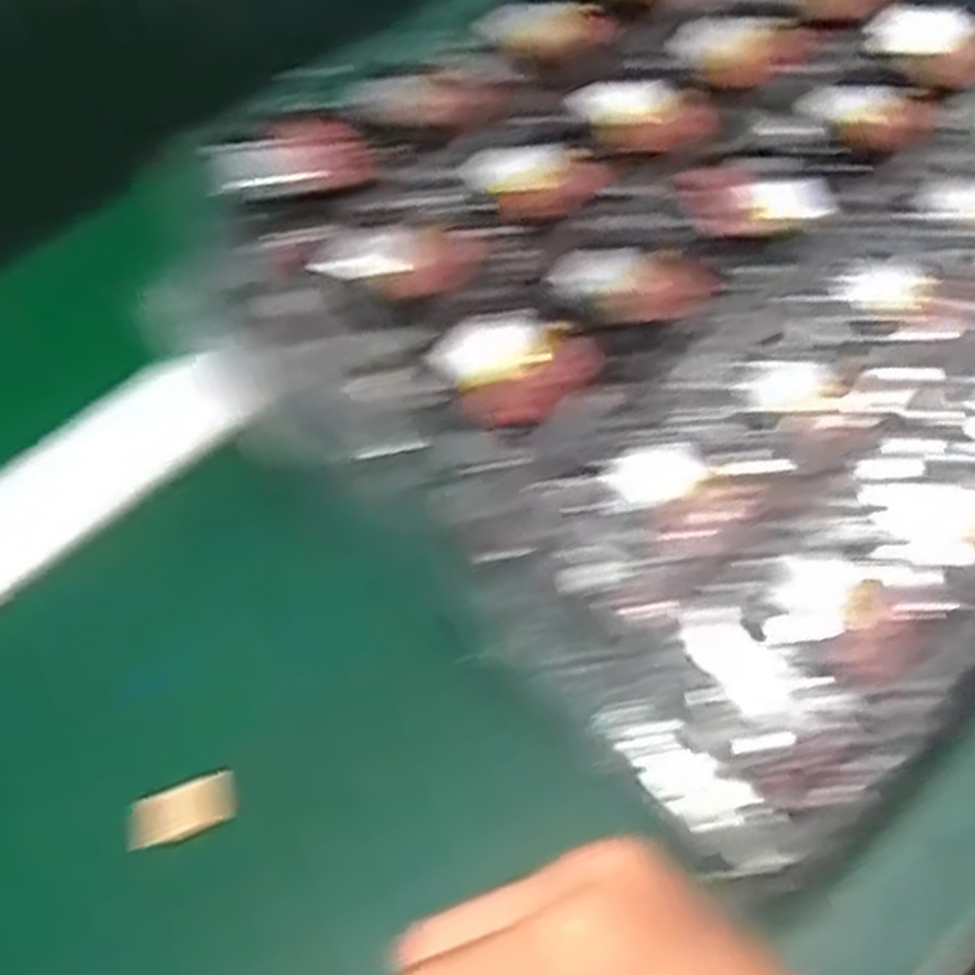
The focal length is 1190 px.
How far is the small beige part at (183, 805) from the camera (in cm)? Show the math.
Edges: (128, 833), (237, 792)
Actual size ≈ 3.6 cm
Size in pixels = √((237 - 128)² + (833 - 792)²) = 116 px
Depth = focal length × actual size / size in pixels = 1190 × 3.6 / 116 = 36.9 cm
